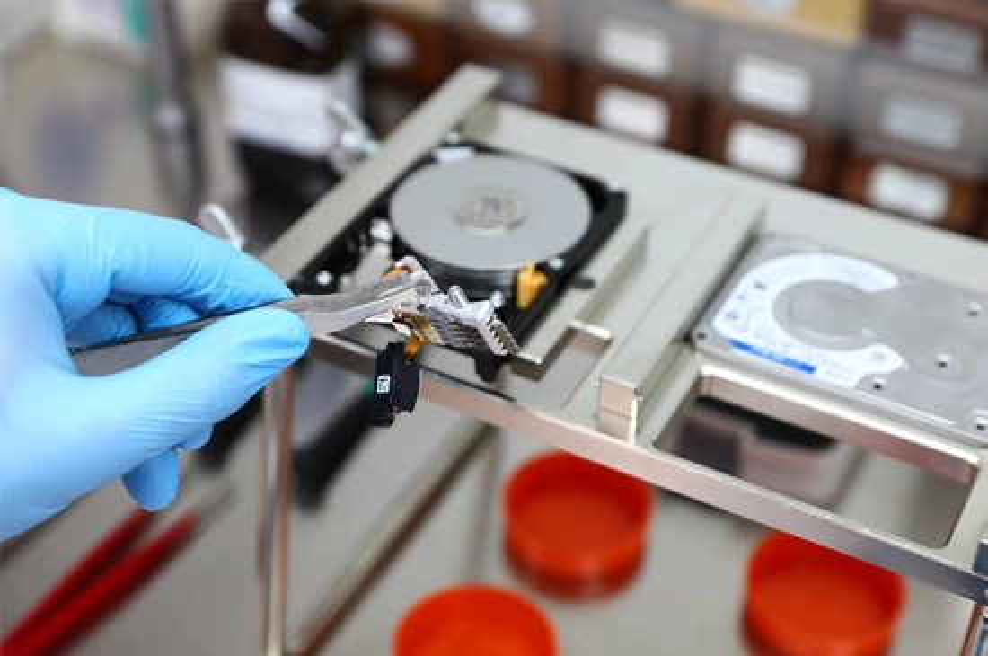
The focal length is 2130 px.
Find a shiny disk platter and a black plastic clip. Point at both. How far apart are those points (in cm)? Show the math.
Shiny disk platter: at (487, 218), depth: about 68.3 cm
Black plastic clip: at (394, 385), depth: about 61.8 cm
Difference in the image plane: about 5.8 cm
Depth difference = 68.3 - 61.8 = 6.5 cm
Total distance = sqrt(difference in the image plane^2 + depth difference^2) = sqrt(5.8^2 + 6.5^2) = 8.7 cm
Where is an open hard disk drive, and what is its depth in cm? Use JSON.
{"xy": [478, 230], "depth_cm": 67.9}
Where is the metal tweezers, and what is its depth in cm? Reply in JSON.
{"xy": [302, 306], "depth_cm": 63.1}
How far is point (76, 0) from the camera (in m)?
1.063
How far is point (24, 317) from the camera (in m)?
0.604
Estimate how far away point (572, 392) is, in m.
0.657
